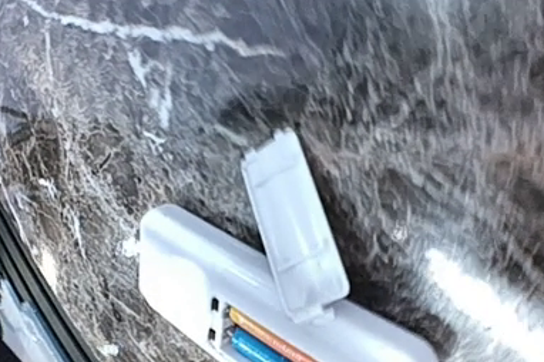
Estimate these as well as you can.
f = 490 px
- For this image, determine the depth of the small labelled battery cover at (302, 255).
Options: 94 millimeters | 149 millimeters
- 149 millimeters
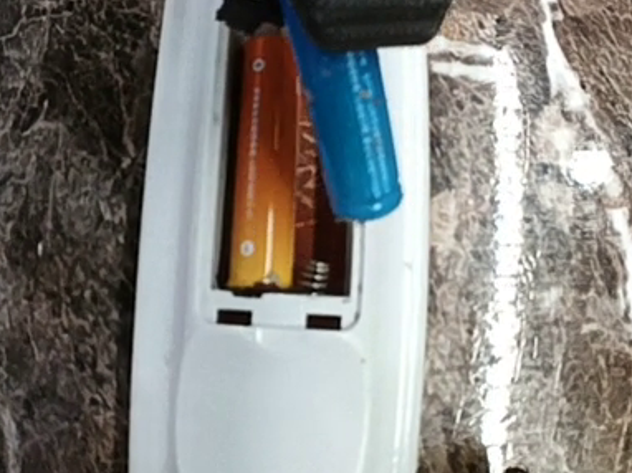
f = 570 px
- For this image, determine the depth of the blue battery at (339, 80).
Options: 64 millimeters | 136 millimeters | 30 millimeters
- 64 millimeters
